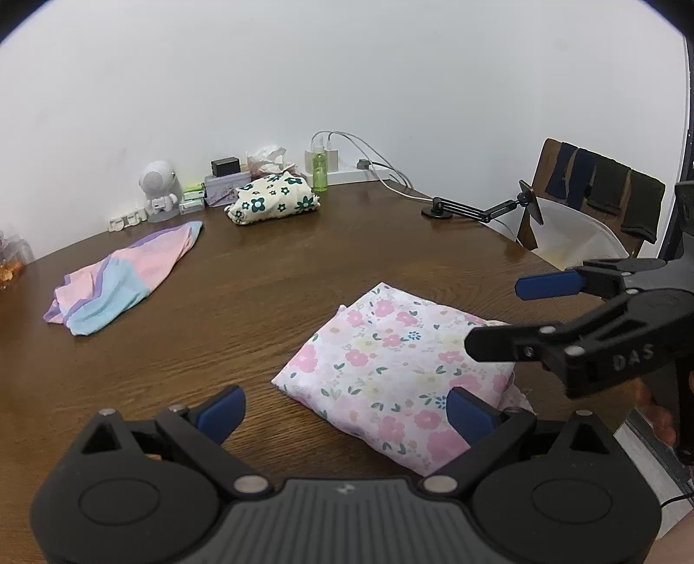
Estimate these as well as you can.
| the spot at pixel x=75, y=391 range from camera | 23.4cm |
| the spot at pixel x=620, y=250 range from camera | 47.3cm |
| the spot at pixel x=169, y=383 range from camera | 25.3cm |
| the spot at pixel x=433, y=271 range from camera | 40.3cm |
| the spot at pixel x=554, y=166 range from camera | 71.6cm |
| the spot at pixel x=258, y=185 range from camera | 54.8cm |
